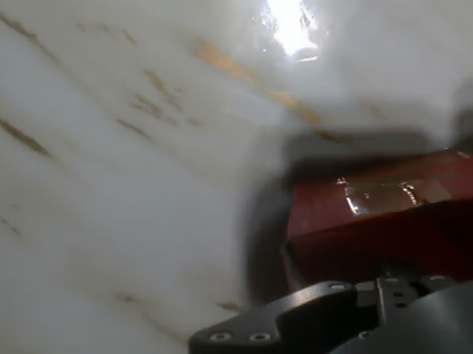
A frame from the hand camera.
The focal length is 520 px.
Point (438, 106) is 0 millimetres above the table.
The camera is 367 millimetres above the table.
